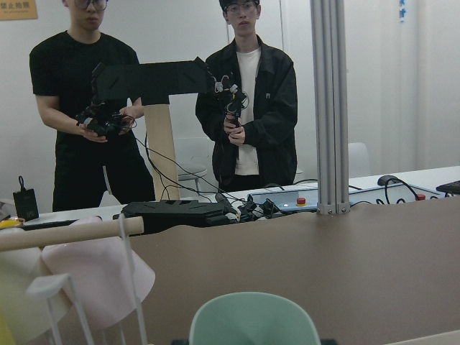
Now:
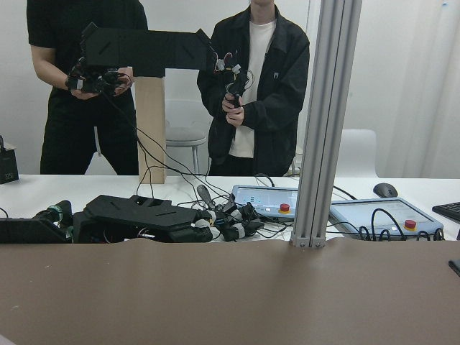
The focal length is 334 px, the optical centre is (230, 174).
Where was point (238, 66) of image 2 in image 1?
[235, 86]
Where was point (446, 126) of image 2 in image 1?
[429, 129]
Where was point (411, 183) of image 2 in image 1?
[410, 174]
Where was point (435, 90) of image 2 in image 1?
[412, 99]
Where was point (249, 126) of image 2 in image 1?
[250, 144]
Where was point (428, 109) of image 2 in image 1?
[408, 117]
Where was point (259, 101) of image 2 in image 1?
[257, 120]
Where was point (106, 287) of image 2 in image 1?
[161, 259]
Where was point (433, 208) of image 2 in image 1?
[437, 188]
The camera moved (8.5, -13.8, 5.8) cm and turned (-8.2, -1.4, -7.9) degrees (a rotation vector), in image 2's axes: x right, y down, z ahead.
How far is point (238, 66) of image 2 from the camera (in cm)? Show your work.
In image 1: (235, 86)
Lens distortion: small
With the camera's turn undone = (235, 86) rotated by (8.2, 1.4, 7.9) degrees = (260, 35)
Parallax in y = 35 − 66 = -31 px
Pixels from centre = 35 − 174 = -139 px
Depth = (focal length × move down − pixels from centre × move ahead) ÷ parallax = (334 × (-13.8) − (-139) × 5.8) ÷ (-31) = (-4609.2 − (-806.2)) ÷ (-31) = -3803 ÷ (-31) = 122.7 cm
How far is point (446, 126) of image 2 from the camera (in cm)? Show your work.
In image 1: (429, 129)
Lens distortion: small
With the camera's turn undone = (429, 129) rotated by (8.2, 1.4, 7.9) degrees = (453, 108)
Parallax in y = 108 − 126 = -18 px
Pixels from centre = 108 − 174 = -66 px
Depth = (focal length × move down − pixels from centre × move ahead) ÷ parallax = (334 × (-13.8) − (-66) × 5.8) ÷ (-18) = (-4609.2 − (-382.8)) ÷ (-18) = -4226.4 ÷ (-18) = 234.8 cm
